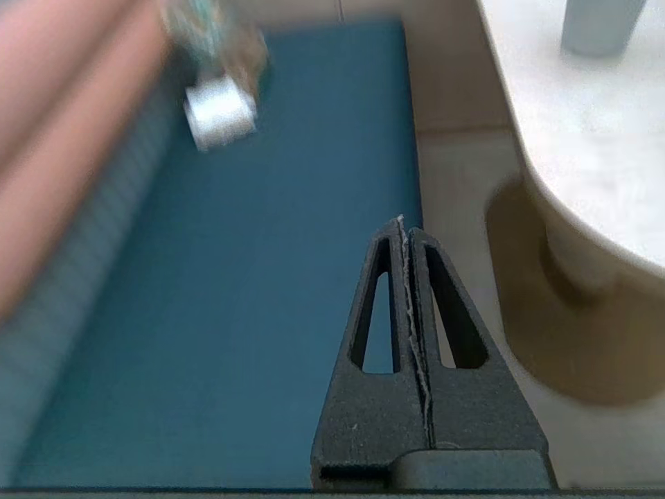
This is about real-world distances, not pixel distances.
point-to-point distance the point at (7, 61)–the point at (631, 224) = 70.7 centimeters
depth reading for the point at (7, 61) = 58.4 centimeters
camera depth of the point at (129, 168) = 85.1 centimeters
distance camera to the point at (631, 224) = 29.6 centimeters
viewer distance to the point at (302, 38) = 125.3 centimeters
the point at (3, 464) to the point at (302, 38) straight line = 113.3 centimeters
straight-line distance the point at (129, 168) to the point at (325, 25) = 74.6 centimeters
